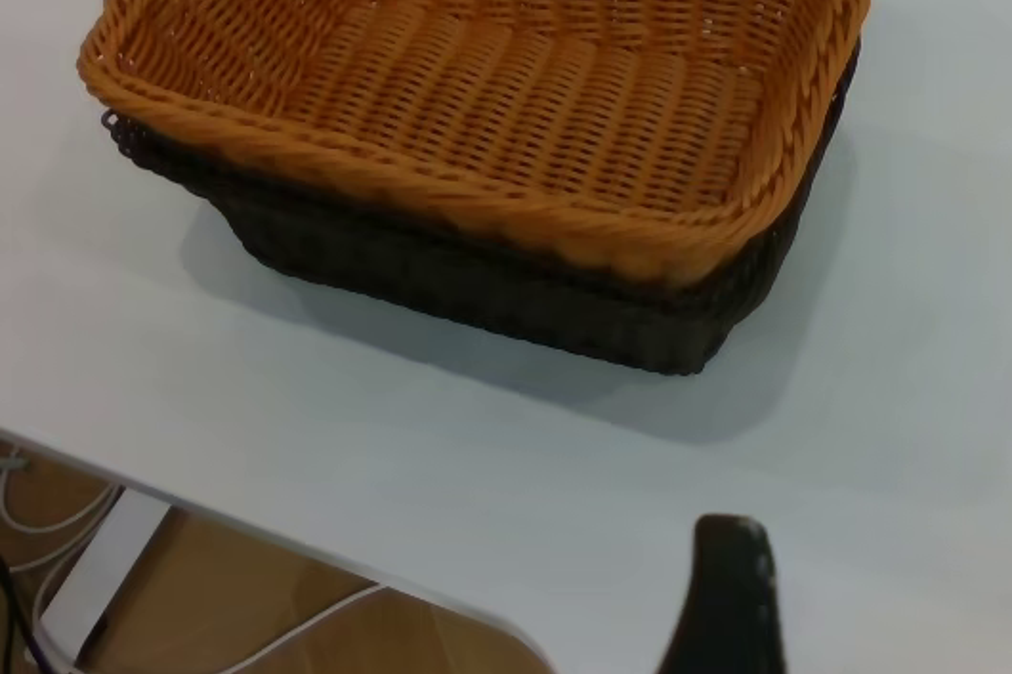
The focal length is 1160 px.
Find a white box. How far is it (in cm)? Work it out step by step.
Pixel: (86, 573)
Edge pixels: (80, 557), (121, 583)
Size in the image = sqrt((121 - 80)^2 + (583 - 557)^2) = 49 px
Actual size ≈ 5.9 cm
Depth = focal length * actual size / size in the image = 1160 * 5.9 / 49 = 139.7 cm
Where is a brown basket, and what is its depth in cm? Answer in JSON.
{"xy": [499, 81], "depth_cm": 56.8}
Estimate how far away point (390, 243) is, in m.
0.470
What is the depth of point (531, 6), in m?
0.581
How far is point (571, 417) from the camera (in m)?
0.520
